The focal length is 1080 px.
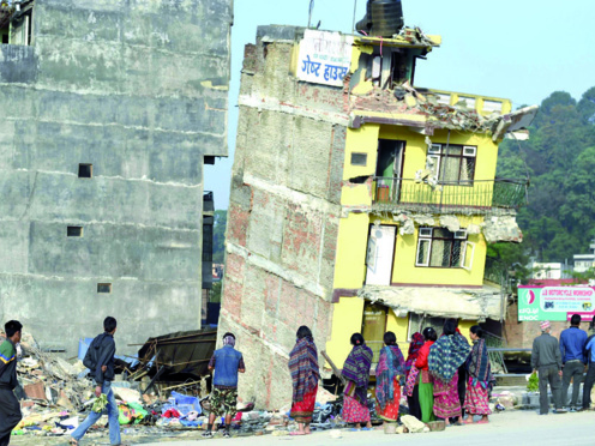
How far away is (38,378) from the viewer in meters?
29.1

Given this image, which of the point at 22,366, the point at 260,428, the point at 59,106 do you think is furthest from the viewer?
the point at 59,106

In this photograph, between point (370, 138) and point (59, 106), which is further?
point (59, 106)

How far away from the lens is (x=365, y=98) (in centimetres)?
3007

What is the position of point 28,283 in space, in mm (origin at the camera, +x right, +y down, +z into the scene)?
(-9826, 2211, 39313)

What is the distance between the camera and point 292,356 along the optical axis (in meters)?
18.5

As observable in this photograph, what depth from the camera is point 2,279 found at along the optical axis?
39.1m

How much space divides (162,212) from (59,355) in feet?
21.3

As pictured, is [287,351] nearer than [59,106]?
Yes

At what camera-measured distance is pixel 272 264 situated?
34054mm

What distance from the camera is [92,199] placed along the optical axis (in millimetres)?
39586

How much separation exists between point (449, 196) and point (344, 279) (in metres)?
4.16

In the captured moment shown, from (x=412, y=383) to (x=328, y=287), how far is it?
40.7ft

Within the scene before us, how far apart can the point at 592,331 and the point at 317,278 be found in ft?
26.7

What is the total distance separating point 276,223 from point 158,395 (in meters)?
7.36

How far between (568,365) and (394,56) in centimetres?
1353

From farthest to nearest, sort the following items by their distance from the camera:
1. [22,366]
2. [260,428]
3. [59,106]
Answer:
[59,106] → [22,366] → [260,428]

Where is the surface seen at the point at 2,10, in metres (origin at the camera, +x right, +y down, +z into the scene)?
(-11.11, -8.03, 40.63)

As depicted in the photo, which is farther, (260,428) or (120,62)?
(120,62)

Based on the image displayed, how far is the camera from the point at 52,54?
127 ft

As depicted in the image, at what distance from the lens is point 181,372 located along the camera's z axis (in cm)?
3664

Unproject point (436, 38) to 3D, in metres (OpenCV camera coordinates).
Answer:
(3.99, -5.30, 31.30)

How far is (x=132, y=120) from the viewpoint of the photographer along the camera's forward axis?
130 ft
